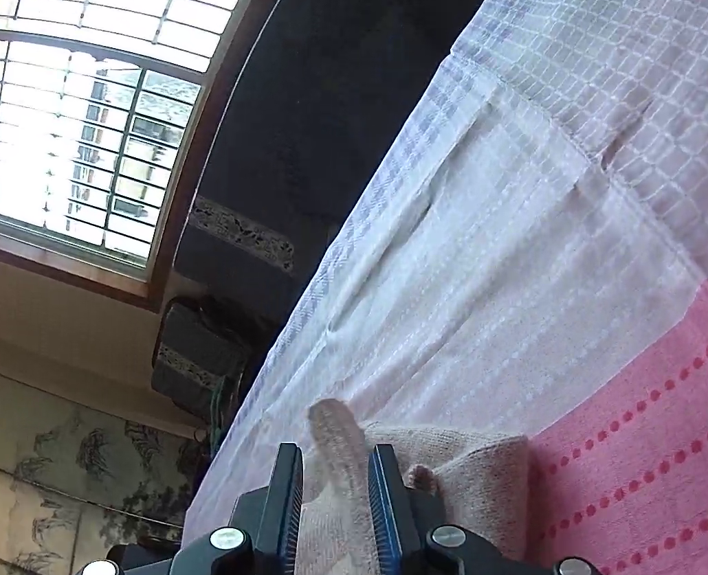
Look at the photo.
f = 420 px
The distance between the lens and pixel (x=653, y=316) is 104 mm.
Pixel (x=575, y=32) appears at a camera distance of 175 mm.
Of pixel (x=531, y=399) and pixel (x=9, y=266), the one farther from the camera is pixel (x=9, y=266).
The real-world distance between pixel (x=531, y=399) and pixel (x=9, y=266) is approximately 2129 mm.
